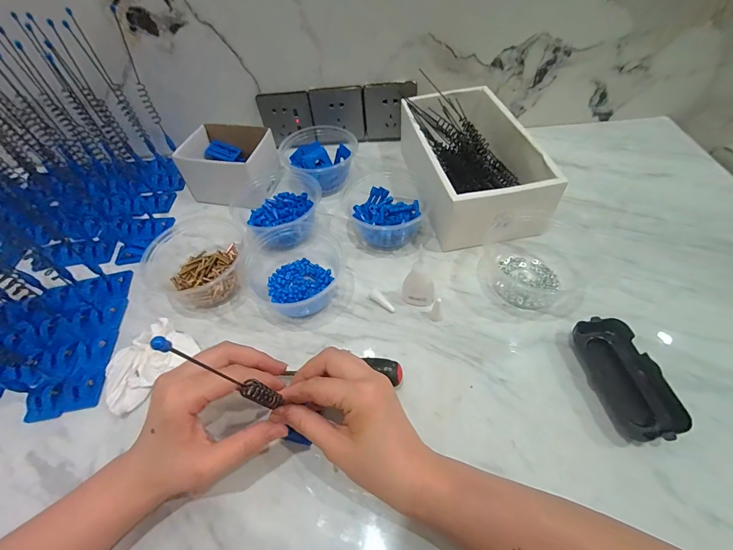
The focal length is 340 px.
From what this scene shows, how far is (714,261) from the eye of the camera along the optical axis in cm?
39.9

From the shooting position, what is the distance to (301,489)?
0.986 feet

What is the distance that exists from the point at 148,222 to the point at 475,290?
0.462 meters

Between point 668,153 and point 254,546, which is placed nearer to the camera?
point 254,546

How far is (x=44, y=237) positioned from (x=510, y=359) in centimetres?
65.7

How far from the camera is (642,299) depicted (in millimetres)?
381

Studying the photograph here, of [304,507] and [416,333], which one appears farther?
[416,333]

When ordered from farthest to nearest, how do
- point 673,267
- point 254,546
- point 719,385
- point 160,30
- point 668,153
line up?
point 668,153, point 160,30, point 673,267, point 719,385, point 254,546

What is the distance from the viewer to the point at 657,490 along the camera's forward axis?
0.916 ft

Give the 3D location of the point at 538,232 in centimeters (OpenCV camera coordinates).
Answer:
(22.5, -5.5, 45.0)

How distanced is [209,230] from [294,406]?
1.055 ft

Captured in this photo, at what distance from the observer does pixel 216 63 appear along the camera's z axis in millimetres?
501

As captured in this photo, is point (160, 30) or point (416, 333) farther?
point (160, 30)

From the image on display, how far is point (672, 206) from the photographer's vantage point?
1.472 feet

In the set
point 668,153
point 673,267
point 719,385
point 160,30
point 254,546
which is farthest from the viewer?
point 668,153

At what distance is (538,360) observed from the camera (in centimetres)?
35.2

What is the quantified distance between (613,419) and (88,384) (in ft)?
1.692

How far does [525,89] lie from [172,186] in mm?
590

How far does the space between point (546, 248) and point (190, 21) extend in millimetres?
555

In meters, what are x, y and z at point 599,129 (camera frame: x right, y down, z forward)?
(0.392, -0.245, 0.576)

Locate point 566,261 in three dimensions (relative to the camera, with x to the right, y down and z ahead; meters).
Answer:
(0.243, -0.016, 0.416)

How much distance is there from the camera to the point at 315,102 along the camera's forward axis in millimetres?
550

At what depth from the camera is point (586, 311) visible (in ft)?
1.240
